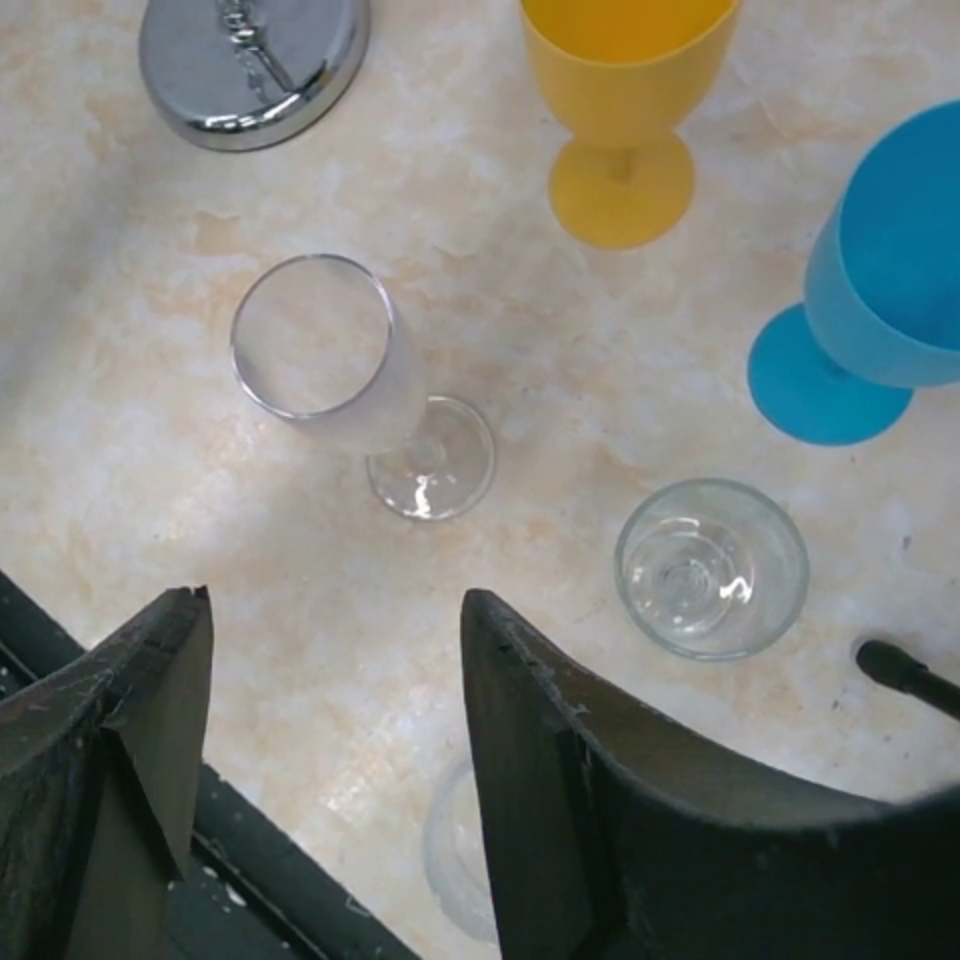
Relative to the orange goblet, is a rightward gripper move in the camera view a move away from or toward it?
toward
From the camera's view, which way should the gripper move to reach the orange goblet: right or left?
right
